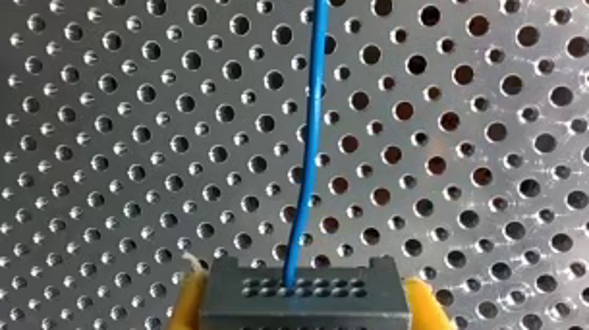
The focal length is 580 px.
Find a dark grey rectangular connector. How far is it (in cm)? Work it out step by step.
Position in the image: (335, 315)
Opposite edges: (201, 307), (408, 305)
Apparent span = sqrt((408 - 201)**2 + (307 - 305)**2) = 207 px
Real span ~ 4.1 cm
Distance = focal length * real span / apparent span = 580 * 4.1 / 207 = 11.5 cm
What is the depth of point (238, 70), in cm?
27.0
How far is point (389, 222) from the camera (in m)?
0.271
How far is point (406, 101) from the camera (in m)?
0.255
